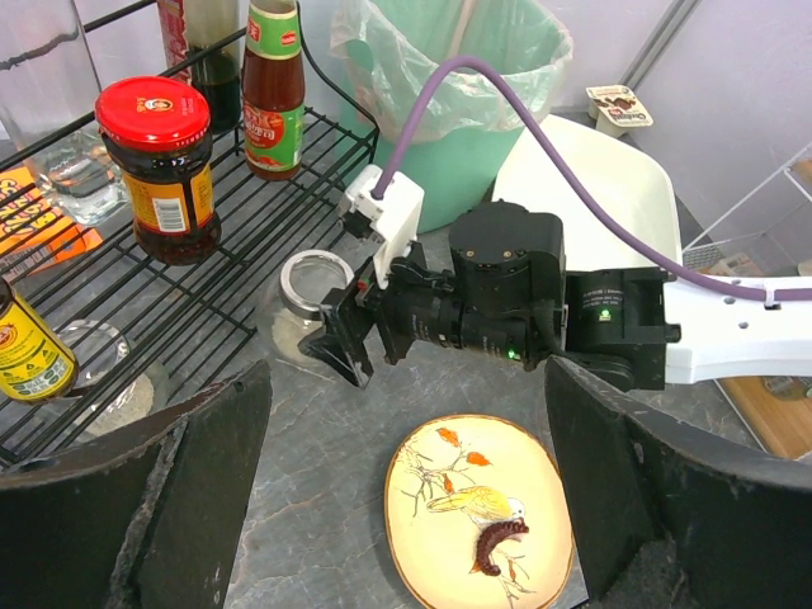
Query: Should someone behind the camera, looking the same way, grab the red-lidded jar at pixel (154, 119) with their right or left hand if they want to reach across their body?
Options: right | left
Result: right
Query: As seen from the camera, a string stretched from the gripper to the red-lidded jar would run in which direction, right or left?
Options: right | left
Result: left
